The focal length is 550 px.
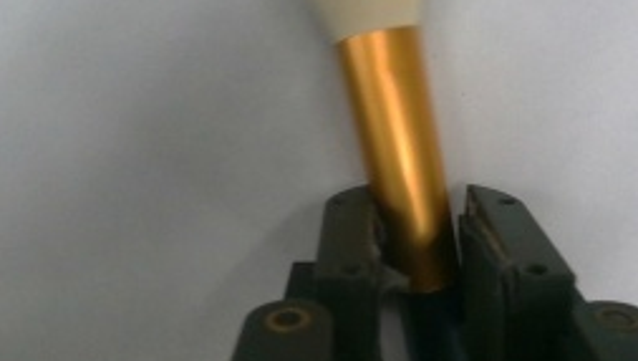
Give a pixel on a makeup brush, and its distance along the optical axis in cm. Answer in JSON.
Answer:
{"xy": [397, 137], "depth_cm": 8.3}

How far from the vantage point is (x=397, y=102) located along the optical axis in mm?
82

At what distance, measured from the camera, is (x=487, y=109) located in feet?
0.341

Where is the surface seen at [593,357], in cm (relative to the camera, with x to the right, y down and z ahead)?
(3.2, 2.0, 5.9)

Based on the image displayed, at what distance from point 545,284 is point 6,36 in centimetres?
10.6

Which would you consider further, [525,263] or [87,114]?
[87,114]

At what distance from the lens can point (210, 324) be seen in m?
0.113

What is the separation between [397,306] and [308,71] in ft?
0.153

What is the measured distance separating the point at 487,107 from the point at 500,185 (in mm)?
15

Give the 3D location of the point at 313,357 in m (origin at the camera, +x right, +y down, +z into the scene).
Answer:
(0.000, 0.020, 0.063)

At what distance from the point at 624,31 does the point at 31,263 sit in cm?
12.5

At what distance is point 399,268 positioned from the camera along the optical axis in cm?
8.8

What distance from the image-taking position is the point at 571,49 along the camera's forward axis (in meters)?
0.102

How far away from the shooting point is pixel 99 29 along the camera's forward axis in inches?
4.28

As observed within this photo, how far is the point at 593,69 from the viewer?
0.333 ft

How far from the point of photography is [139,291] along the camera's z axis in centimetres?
11.3
